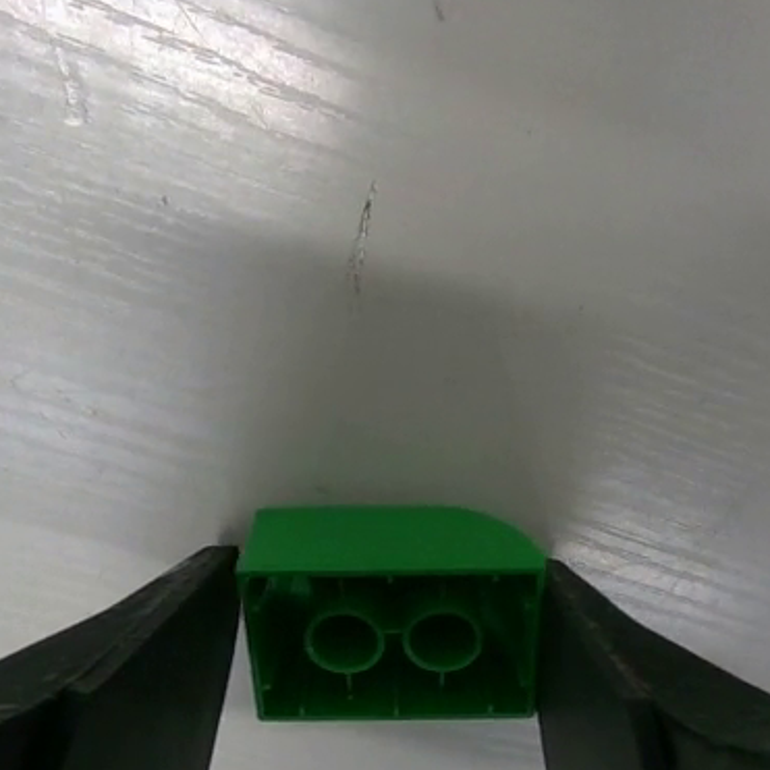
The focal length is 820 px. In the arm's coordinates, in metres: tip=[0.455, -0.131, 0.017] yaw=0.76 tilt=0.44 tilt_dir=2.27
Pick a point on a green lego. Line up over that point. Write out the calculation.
Green lego: at (385, 611)
Going straight down, the gripper lands at: (377, 569)
Error right in the image ≈ 0.001 m
Error up in the image ≈ 0.003 m
Image right, in the arm's axes = (cos(yaw), sin(yaw)) = (cos(0.76), sin(0.76)) = (0.725, 0.689)
Image up, in the arm's axes = (-sin(yaw), cos(yaw)) = (-0.689, 0.725)
Move = error right × image right + error up × image up = 0.001 × (0.725, 0.689) + 0.003 × (-0.689, 0.725) = (-0.001, 0.003) m
Goal = tip + move = (0.455, -0.131) + (-0.001, 0.003) = (0.454, -0.128) m
Length of the move = √((-0.001)² + 0.003²) = 0.003 m
Lined up before moving (within 0.02 m)? 0.003 < 0.02, so yes
